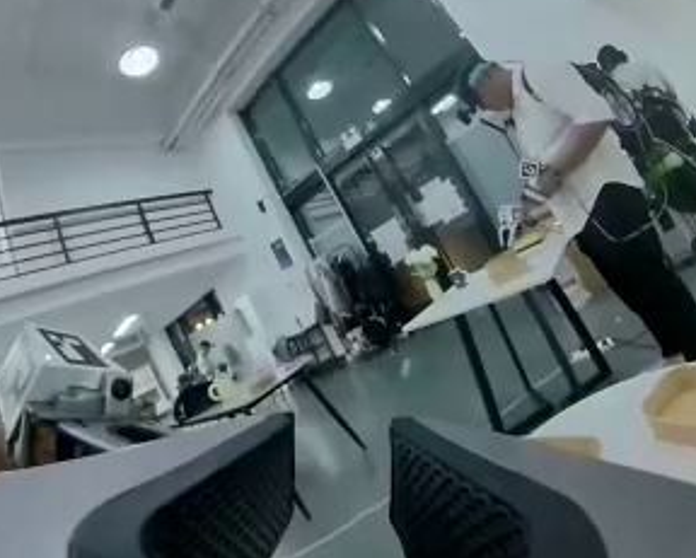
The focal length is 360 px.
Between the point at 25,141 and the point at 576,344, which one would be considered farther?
the point at 25,141

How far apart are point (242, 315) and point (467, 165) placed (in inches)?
160.49

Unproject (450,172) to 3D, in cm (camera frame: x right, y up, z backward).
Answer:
(120.0, 122.0, -405.3)

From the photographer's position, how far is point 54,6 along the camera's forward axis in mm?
2801

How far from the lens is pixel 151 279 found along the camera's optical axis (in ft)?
15.01

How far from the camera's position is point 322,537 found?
166.1cm

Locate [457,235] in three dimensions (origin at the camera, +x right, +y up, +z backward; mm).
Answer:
(1301, 501, -4210)

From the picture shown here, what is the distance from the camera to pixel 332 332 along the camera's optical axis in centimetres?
514.7

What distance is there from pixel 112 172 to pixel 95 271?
1764 millimetres

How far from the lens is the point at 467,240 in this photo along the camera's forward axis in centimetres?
416.5

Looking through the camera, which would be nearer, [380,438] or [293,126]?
[380,438]

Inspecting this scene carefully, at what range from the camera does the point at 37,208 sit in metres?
3.85

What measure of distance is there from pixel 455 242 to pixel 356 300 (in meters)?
1.41

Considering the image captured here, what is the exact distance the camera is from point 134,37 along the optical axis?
3.86m

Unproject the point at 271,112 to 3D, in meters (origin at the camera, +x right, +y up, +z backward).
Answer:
(-1.166, 2.550, -5.184)

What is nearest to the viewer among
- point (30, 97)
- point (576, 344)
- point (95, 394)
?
point (95, 394)

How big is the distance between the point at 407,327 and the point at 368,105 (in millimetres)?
3675

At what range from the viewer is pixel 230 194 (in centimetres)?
560.6

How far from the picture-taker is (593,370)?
167.6 cm

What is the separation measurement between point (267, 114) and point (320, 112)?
1015mm

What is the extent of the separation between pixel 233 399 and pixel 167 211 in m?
4.19

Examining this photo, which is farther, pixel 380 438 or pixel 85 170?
pixel 85 170

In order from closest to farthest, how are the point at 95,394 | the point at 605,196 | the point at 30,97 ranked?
the point at 95,394
the point at 605,196
the point at 30,97
